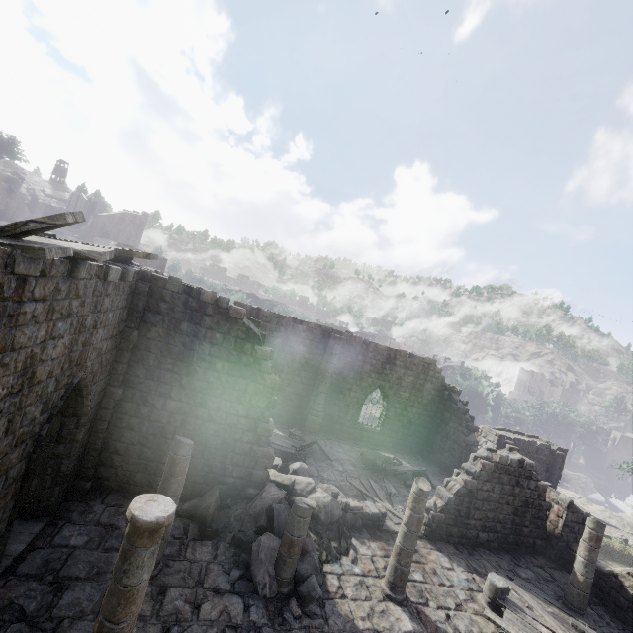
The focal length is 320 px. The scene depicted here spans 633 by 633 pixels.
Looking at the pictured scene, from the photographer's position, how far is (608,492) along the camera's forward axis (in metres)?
64.4

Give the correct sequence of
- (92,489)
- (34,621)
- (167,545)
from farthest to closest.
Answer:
(92,489), (167,545), (34,621)

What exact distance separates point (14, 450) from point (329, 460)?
14.0 m

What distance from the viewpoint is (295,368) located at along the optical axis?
20.9 metres

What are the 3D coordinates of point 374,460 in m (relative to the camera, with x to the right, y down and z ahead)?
(3.36, 8.37, 18.41)

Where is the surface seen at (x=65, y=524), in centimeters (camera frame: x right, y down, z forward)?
(-659, 547, 831)

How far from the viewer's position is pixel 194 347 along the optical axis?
10359 millimetres

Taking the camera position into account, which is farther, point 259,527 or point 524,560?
point 524,560

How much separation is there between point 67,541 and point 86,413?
305 cm

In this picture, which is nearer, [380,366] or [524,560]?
[524,560]

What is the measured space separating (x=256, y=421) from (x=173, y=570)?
4.30 meters

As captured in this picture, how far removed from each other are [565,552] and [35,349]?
19988mm

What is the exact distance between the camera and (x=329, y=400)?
850 inches

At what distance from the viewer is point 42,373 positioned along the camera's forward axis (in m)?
6.02

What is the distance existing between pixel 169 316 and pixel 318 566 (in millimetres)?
8756

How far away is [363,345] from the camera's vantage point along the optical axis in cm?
2188

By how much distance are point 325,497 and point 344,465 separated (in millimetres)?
6161

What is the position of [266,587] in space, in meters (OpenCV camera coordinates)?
(-1.27, 6.90, 8.04)

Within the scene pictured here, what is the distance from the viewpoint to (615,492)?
65.9 meters

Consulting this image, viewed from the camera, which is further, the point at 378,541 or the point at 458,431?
the point at 458,431

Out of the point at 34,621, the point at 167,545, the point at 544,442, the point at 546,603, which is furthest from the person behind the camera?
the point at 544,442

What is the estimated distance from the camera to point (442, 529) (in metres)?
12.7

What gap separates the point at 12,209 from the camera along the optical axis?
60.0 m
